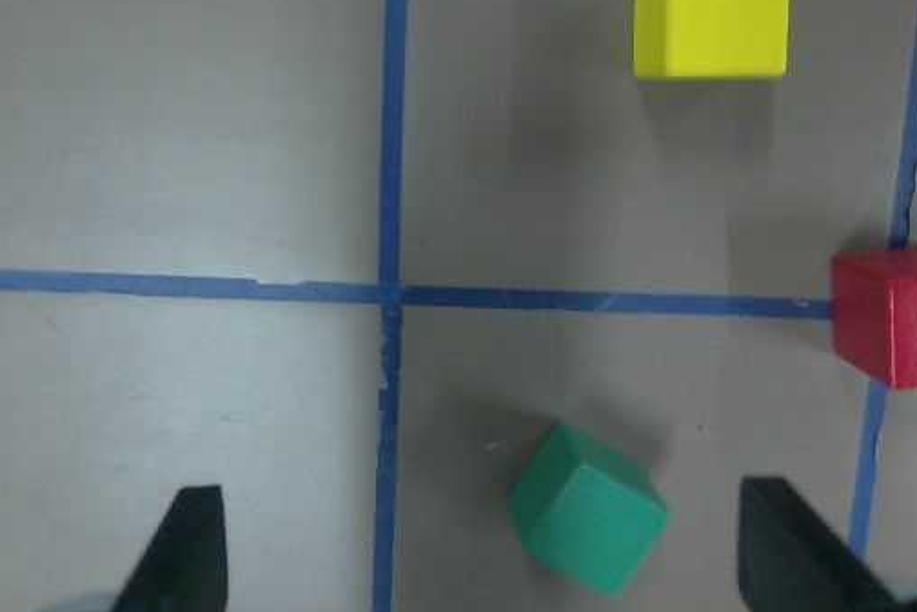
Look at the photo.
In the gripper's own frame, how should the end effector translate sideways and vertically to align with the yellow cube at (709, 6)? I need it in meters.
right 0.105 m and up 0.112 m
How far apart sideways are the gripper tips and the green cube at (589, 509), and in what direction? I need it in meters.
right 0.063 m
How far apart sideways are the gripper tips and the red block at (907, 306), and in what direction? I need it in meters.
right 0.197 m
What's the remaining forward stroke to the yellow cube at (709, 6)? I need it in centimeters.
18.8 cm
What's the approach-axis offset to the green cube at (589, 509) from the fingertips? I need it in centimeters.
19.1 cm
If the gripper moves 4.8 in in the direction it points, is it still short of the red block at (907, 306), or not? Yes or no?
yes
